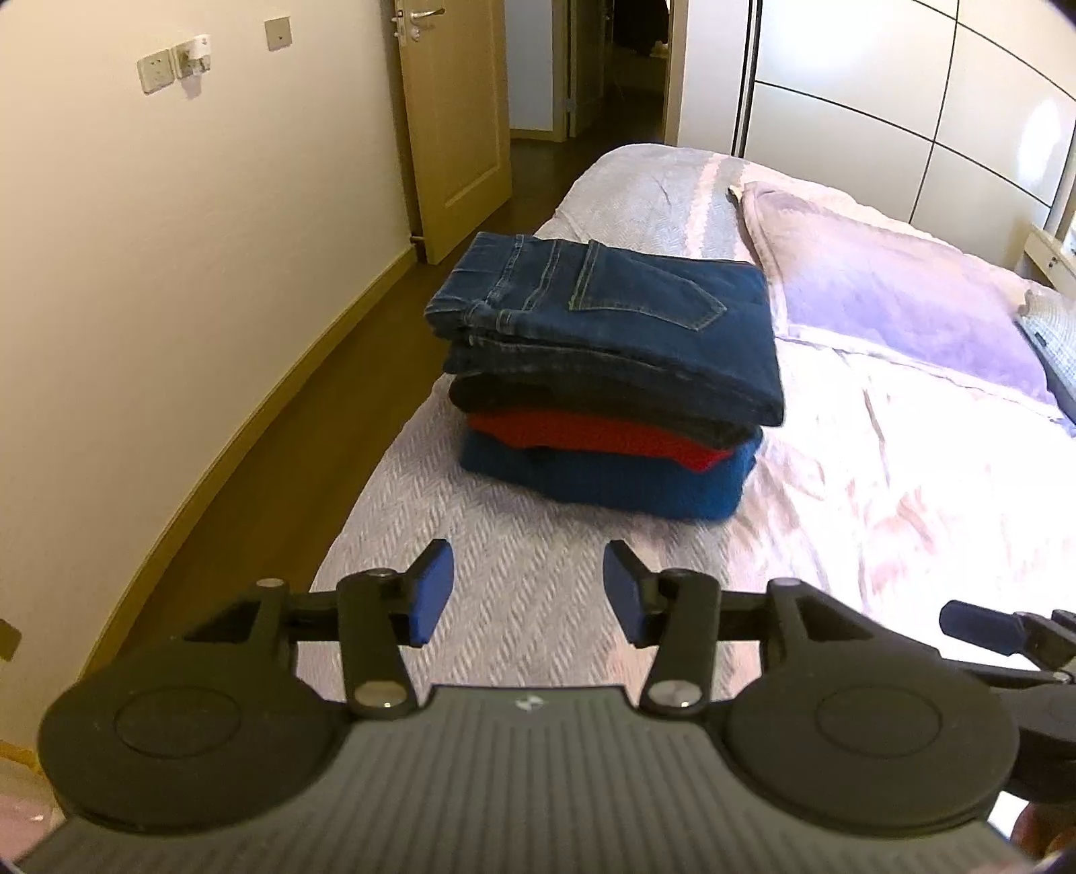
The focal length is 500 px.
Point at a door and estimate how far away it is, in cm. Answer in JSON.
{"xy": [451, 122], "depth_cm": 166.6}
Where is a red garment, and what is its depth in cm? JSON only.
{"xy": [592, 431], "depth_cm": 47.1}
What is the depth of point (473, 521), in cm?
49.5
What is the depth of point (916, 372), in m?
0.67
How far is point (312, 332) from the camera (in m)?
1.49
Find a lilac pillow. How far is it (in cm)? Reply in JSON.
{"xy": [888, 316], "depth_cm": 66.2}
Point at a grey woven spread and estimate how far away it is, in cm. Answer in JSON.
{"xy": [498, 559], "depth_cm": 47.2}
